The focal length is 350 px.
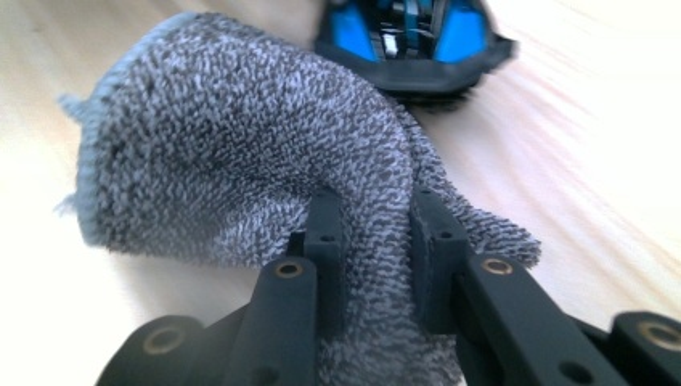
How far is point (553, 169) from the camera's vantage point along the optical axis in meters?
0.132

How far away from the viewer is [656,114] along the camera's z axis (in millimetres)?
140

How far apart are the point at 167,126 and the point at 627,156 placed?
16.0cm

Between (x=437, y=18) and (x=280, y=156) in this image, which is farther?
(x=437, y=18)

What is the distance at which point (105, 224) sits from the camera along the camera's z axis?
80 mm

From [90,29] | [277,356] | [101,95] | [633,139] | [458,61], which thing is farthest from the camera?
[90,29]

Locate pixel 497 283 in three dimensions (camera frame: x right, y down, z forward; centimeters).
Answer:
(2.9, 1.7, 6.4)

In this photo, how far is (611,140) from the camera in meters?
0.136

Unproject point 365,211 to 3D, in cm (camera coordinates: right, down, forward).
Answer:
(0.6, 0.5, 8.7)

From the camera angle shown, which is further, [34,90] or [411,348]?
[34,90]

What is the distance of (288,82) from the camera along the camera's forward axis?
8.5 centimetres

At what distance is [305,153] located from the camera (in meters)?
0.088

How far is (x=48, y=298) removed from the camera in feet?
0.387

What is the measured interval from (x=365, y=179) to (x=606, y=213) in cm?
9.8

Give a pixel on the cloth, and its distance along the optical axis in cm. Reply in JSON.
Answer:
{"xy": [241, 161], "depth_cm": 8.7}

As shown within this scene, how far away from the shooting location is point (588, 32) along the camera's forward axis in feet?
0.515
